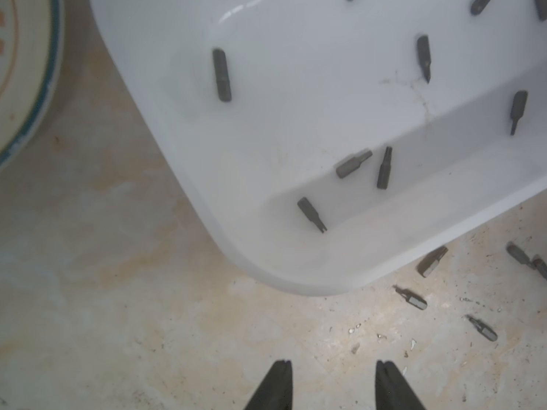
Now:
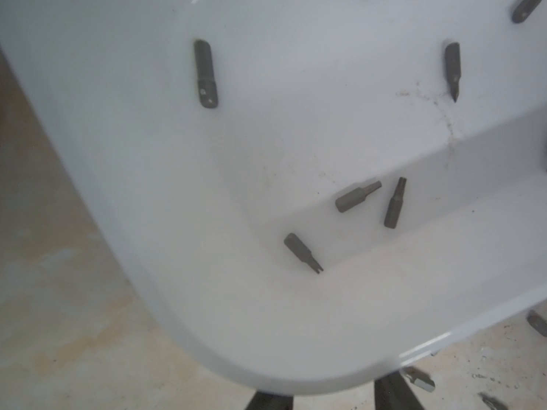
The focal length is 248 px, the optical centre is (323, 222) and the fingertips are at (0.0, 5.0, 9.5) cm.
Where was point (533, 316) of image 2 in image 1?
[511, 246]
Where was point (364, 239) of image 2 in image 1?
[361, 201]
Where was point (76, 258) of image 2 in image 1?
[134, 190]
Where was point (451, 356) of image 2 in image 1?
[441, 280]
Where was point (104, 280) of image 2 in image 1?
[156, 209]
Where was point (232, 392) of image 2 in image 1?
[258, 306]
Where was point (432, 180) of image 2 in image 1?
[415, 150]
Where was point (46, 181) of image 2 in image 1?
[114, 127]
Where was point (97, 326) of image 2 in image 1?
[150, 247]
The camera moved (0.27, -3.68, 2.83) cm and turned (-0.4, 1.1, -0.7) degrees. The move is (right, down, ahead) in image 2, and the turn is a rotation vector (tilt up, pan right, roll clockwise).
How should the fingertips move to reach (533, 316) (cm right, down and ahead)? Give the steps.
In image 1: (511, 246)
Lens distortion: small
Corrected for the turn = (511, 246) rotated by (0.4, -1.1, 0.7) degrees = (503, 246)
Disparity in y = 246 - 316 = -70 px
Pixels from centre = 246 - 222 = 24 px
Depth = (focal length * move down - pixels from centre * move ahead) / disparity = (248 * (-3.68) - 24 * 2.83) / (-70) = (-912.64 - 67.92) / (-70) = -980.56 / (-70) = 14.0 cm
Right of the camera ≈ 11.9 cm
Down from the camera ≈ 5.0 cm
From the fingertips = (right, down, depth) - fingertips = (11.9, 5.0, 14.0) - (0.0, 5.0, 9.5) = (11.9, 0.0, 4.5) cm
Would the fingertips close on that exact spot? no
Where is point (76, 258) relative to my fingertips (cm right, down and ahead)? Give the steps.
In image 1: (134, 190)
Lens distortion: small
Corrected for the turn = (134, 190) rotated by (0.4, -1.1, 0.7) degrees = (127, 185)
Disparity in y = 185 - 258 = -73 px
Pixels from centre = 185 - 222 = -37 px
Depth = (focal length * move down - pixels from centre * move ahead) / disparity = (248 * (-3.68) - (-37) * 2.83) / (-73) = (-912.64 - (-104.71)) / (-73) = -807.93 / (-73) = 11.1 cm
Right of the camera = (x - centre x) * depth / focal length = (76 - 323) * 11.1 / 248 = -11.1 cm
Down from the camera = (y - centre y) * depth / focal length = (258 - 222) * 11.1 / 248 = 1.6 cm
From the fingertips = (right, down, depth) - fingertips = (-11.1, 1.6, 11.1) - (0.0, 5.0, 9.5) = (-11.1, -3.4, 1.6) cm
Would the fingertips close on that exact spot? no
